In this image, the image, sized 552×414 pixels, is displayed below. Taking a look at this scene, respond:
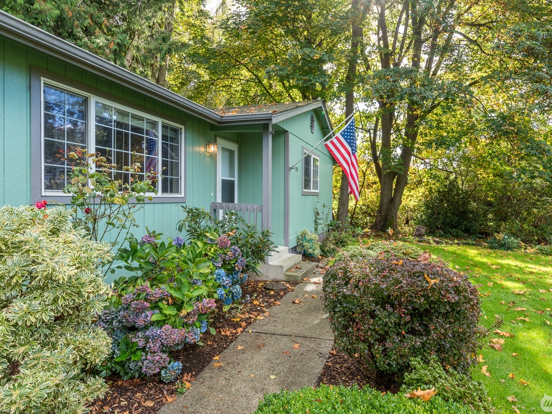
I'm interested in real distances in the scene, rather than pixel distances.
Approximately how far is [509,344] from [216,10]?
49.9ft

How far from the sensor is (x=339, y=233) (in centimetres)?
963

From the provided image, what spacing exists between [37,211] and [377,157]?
12971 millimetres

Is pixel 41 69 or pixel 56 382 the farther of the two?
pixel 41 69

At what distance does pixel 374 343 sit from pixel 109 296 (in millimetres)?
2004

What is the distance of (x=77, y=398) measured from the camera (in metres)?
2.18

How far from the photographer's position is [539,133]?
10488 mm

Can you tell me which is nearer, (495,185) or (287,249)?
(287,249)

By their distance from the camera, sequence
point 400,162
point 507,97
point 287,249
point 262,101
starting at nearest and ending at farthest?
point 287,249 < point 507,97 < point 400,162 < point 262,101

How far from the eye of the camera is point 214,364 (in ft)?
10.1

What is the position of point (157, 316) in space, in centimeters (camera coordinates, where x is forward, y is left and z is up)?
(282, 100, -93)

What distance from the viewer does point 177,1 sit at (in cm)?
1155

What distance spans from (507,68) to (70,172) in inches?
455

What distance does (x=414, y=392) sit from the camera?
1.80 metres

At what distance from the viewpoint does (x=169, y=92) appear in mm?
4565

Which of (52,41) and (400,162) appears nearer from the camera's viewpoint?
(52,41)

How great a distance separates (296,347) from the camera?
10.9 feet

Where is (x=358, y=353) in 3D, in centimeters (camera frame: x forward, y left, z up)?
(242, -62, -110)

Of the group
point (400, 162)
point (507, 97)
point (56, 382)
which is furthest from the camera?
point (400, 162)

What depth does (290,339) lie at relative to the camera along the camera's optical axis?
3.53m

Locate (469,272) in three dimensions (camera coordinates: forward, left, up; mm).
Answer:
(6548, -4040, -1368)

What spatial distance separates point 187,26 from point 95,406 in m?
15.1

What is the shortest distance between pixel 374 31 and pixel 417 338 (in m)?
15.0
